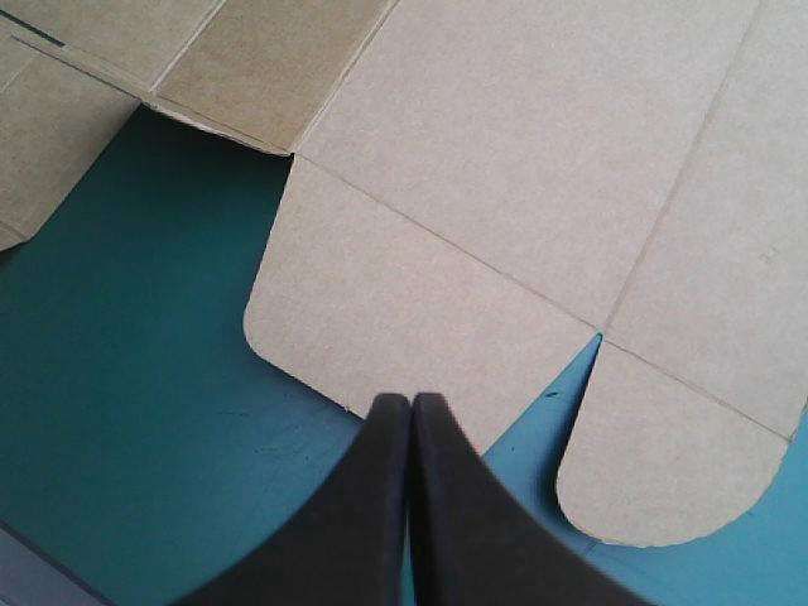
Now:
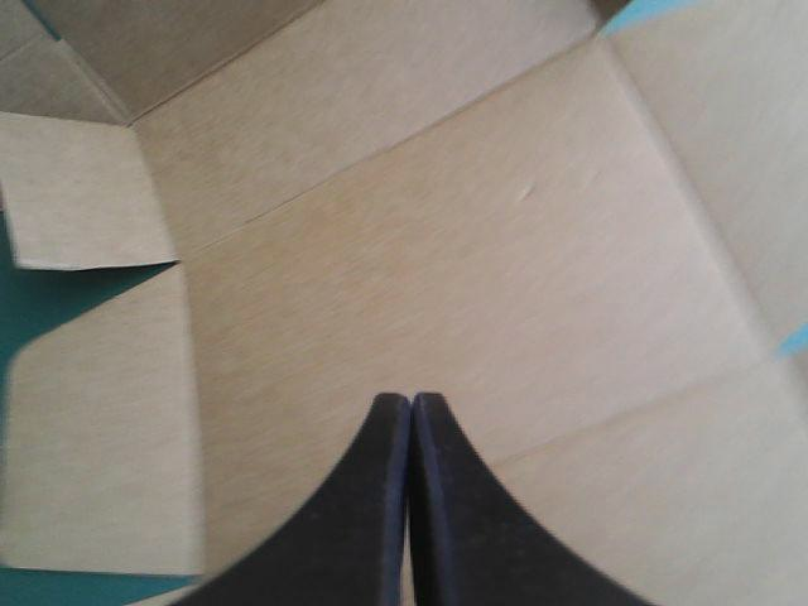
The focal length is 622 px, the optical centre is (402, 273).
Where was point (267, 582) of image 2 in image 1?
on the gripper
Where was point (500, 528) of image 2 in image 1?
on the gripper
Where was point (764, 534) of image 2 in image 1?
[772, 365]
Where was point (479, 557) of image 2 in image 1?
on the gripper
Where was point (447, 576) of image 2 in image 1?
on the gripper
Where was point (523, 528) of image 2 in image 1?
on the gripper
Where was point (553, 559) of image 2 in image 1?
on the gripper
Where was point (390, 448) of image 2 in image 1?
on the gripper
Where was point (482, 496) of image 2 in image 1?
on the gripper
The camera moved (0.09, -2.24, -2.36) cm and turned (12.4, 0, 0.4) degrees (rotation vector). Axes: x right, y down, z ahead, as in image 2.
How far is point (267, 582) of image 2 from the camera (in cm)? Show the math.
Match in image 1: it moves with the camera, so can't triangulate
Depth ≈ 6.2 cm
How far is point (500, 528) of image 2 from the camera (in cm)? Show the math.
Match in image 1: it moves with the camera, so can't triangulate
Depth ≈ 7.6 cm
